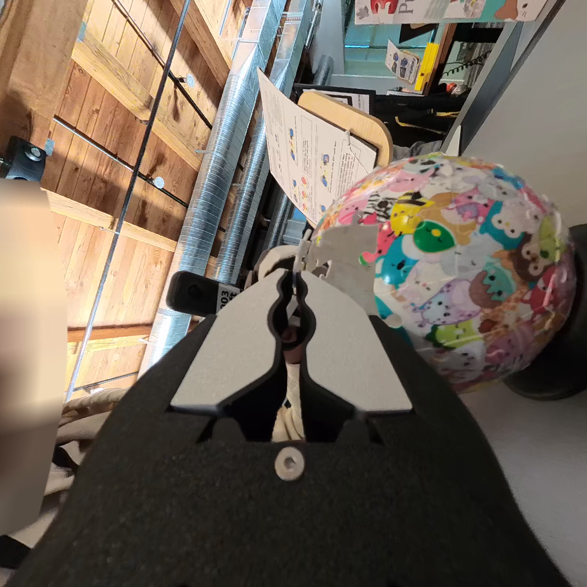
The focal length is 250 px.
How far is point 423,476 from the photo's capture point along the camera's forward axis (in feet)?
0.156

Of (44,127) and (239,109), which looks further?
(239,109)

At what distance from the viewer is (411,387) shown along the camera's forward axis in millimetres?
68

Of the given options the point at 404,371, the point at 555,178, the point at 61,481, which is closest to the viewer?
the point at 404,371

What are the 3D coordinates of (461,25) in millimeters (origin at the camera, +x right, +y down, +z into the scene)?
(1239, -1971, 1813)

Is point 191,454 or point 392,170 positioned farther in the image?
point 392,170

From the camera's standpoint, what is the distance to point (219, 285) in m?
0.294

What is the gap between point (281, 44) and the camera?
387.8 centimetres

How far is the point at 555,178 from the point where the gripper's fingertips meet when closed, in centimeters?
17.7

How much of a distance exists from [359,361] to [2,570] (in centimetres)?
34.0

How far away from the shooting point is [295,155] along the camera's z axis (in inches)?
23.54

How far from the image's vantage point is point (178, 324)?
3.129 meters

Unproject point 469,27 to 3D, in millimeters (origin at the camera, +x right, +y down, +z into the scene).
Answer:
(1311, -1975, 1832)

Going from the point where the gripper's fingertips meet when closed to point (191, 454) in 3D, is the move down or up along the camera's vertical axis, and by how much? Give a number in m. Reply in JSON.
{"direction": "down", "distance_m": 0.043}

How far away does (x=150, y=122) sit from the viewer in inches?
89.06

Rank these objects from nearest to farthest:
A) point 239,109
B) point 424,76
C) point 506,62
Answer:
point 506,62 < point 424,76 < point 239,109

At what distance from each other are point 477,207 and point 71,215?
2.825 metres

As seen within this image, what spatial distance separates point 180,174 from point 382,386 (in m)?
3.956

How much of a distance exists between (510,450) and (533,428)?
0.065ft

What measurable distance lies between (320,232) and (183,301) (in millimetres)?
196

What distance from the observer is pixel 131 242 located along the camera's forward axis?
292.8 centimetres

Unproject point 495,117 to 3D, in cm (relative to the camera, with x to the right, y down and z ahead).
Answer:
(24.4, -21.3, 29.8)

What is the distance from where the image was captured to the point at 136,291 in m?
3.165

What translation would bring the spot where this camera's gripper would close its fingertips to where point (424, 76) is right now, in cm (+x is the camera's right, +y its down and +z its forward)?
(127.3, -210.6, 225.6)

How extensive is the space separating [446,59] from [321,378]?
123.41 inches

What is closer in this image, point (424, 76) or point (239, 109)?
point (424, 76)

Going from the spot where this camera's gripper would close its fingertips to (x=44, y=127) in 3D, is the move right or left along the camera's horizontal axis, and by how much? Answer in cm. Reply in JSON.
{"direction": "left", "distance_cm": 156.8}
